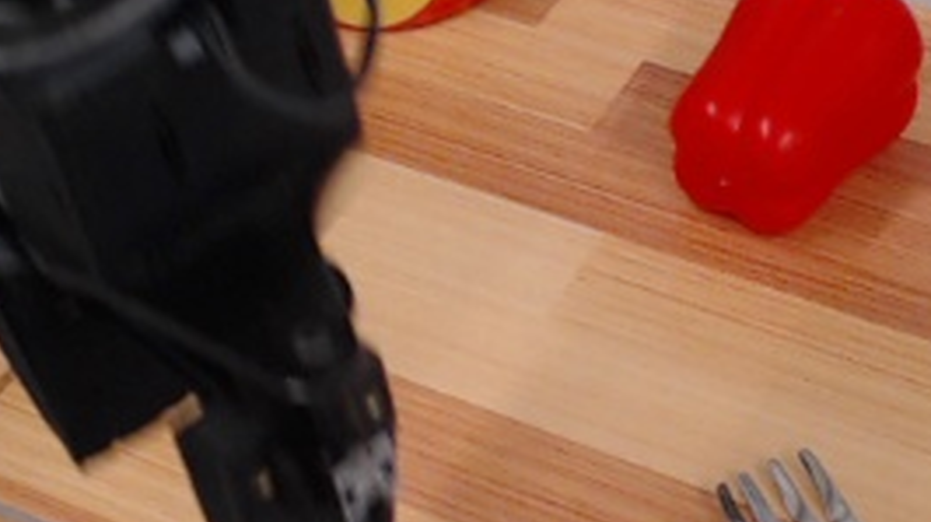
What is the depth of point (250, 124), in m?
0.30
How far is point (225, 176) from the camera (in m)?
0.30
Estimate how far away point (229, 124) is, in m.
0.30
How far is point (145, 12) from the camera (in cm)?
27.0
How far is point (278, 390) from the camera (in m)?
0.28
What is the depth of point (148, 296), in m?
0.29
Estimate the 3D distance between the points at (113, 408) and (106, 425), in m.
0.003
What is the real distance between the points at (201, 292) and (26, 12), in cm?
4.7
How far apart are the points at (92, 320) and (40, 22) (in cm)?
9.3
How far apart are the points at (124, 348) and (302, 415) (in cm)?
7.2
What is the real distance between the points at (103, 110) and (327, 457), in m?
0.06
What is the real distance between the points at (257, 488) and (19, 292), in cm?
6.4
